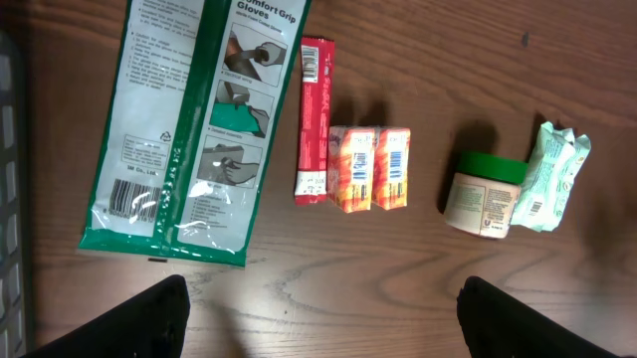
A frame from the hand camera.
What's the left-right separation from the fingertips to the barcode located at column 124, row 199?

left: 16.2cm

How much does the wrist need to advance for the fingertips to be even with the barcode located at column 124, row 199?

16.0cm

